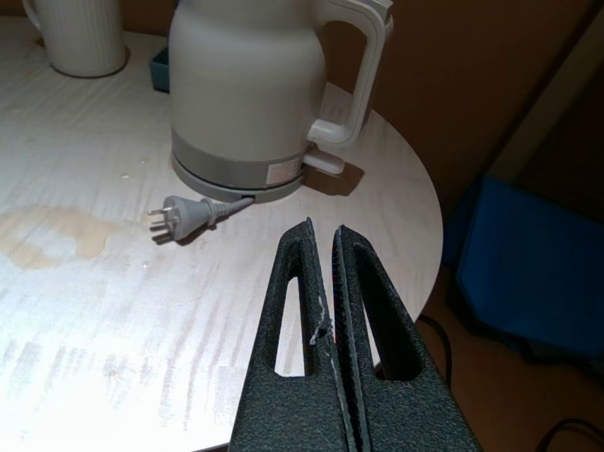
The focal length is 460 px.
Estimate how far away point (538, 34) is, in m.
0.665
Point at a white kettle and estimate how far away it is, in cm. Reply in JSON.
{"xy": [245, 50], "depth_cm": 33.3}
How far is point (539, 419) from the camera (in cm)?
65.2
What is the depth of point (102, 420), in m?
0.281
